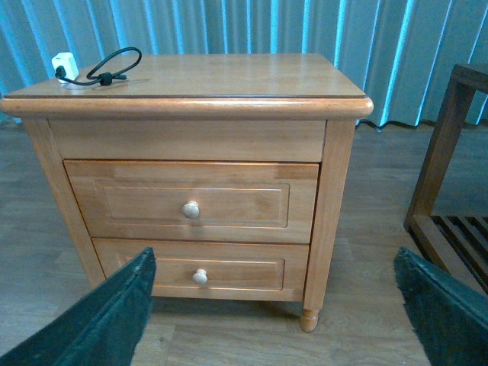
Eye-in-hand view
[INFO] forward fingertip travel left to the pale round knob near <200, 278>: 29.4 centimeters.
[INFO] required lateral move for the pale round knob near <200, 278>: Left.
